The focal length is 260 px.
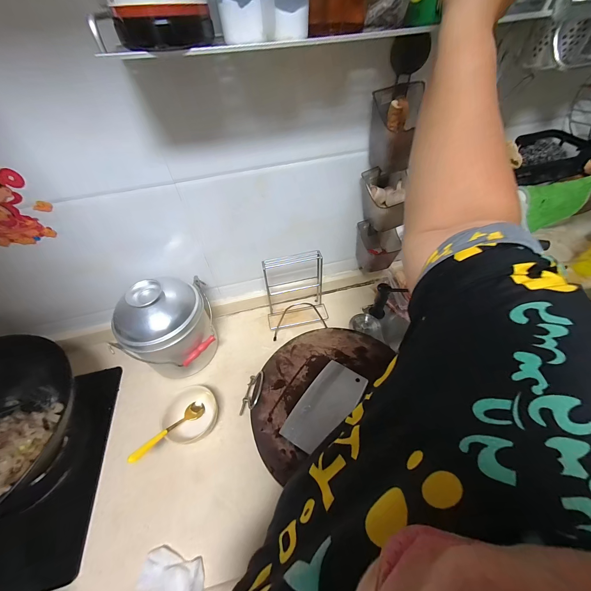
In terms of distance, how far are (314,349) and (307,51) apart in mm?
580

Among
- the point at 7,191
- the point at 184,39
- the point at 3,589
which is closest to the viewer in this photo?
the point at 184,39

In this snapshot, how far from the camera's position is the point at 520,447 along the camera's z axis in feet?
0.425

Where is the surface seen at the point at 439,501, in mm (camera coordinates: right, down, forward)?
(77, 111, 141)

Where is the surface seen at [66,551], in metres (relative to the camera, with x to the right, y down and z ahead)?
(-0.402, 0.450, 0.461)

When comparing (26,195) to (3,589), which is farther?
(26,195)

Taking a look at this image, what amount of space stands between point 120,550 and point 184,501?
12.2 cm

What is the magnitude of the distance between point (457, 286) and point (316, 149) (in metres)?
0.466

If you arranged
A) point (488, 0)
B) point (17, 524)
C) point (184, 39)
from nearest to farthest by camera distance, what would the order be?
point (488, 0)
point (184, 39)
point (17, 524)

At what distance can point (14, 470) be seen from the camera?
1.693ft

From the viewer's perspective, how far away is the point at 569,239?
913 mm

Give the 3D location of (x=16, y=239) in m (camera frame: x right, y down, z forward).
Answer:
(-0.570, -0.115, 0.538)

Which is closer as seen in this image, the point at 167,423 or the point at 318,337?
the point at 167,423

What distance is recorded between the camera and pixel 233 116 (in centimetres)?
48.0

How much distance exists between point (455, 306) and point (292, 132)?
1.575 feet

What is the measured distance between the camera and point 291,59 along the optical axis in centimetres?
42.7

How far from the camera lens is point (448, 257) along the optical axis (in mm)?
231

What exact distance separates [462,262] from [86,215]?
2.195ft

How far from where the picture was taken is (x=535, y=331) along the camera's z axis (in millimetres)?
155

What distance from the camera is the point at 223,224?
0.633 metres

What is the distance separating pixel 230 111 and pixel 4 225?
49.2 cm

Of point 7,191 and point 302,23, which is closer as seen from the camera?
point 302,23

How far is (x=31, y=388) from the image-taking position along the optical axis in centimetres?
61.3
